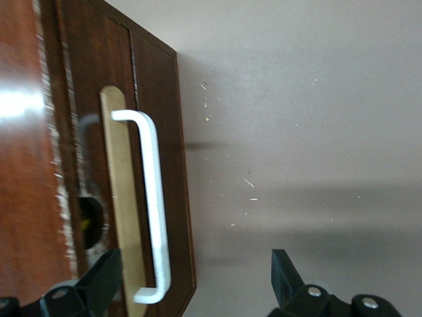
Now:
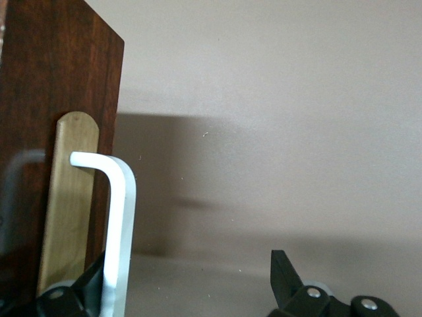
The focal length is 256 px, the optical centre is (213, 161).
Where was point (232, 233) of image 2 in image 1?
[351, 166]
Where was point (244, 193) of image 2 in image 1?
[360, 130]
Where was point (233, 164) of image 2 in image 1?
[346, 104]
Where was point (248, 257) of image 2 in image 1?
[368, 185]
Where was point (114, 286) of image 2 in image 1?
moved
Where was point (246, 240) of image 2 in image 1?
[365, 171]
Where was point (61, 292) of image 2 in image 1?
on the gripper
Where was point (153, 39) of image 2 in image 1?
out of view
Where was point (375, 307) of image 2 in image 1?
on the gripper
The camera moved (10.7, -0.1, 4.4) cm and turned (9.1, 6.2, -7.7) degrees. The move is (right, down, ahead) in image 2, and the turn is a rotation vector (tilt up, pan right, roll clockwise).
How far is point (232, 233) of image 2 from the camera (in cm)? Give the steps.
Same point in image 1: (351, 166)
Lens distortion: small
Corrected for the turn = (351, 166) rotated by (-9.1, -6.2, 7.7) degrees = (315, 222)
Shift in x = 315 - 232 = 83 px
Pixels from centre = 315 - 213 = 102 px
Depth = (focal length * move right - pixels from centre * move ahead) / shift = (256 * 10.7 - 102 * 4.4) / 83 = (2739.2 - 448.8) / 83 = 2290.4 / 83 = 27.6 cm
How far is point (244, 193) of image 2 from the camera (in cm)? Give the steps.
Same point in image 1: (360, 130)
Lens distortion: small
Corrected for the turn = (360, 130) rotated by (-9.1, -6.2, 7.7) degrees = (325, 188)
Shift in x = 325 - 244 = 81 px
Pixels from centre = 325 - 213 = 112 px
Depth = (focal length * move right - pixels from centre * move ahead) / shift = (256 * 10.7 - 112 * 4.4) / 81 = (2739.2 - 492.8) / 81 = 2246.4 / 81 = 27.7 cm
